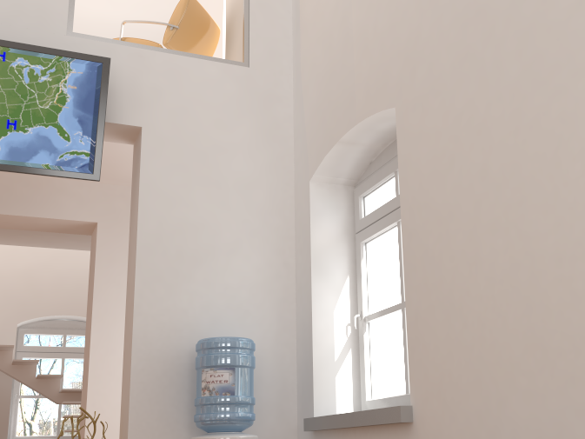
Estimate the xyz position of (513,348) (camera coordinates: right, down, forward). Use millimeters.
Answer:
(892, 521, 3057)

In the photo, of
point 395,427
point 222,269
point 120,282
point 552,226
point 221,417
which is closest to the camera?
point 552,226

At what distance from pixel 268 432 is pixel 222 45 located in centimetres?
284

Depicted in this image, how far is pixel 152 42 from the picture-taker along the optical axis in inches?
223

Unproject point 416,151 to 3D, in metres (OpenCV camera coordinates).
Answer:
(0.65, -0.35, 3.98)

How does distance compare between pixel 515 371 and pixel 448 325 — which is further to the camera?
pixel 448 325

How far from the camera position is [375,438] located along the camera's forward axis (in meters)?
4.12

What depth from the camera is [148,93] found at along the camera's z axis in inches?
218

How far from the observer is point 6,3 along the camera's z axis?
535 cm

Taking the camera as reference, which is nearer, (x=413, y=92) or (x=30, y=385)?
(x=413, y=92)

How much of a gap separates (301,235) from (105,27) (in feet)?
6.62

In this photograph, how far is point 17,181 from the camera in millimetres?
7493

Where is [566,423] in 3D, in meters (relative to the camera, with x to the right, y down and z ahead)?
(0.99, 0.74, 2.72)

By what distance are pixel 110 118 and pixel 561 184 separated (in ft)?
11.2

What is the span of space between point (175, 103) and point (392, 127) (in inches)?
66.3

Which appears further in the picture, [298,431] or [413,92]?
[298,431]

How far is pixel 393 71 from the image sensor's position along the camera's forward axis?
14.2 ft

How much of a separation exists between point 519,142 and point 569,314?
2.55 feet

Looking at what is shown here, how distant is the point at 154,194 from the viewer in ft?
17.5

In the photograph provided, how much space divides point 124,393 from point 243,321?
899 mm

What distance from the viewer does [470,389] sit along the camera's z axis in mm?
3315

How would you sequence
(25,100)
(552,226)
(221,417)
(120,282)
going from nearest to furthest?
1. (552,226)
2. (221,417)
3. (25,100)
4. (120,282)

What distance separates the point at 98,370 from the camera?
23.8 ft
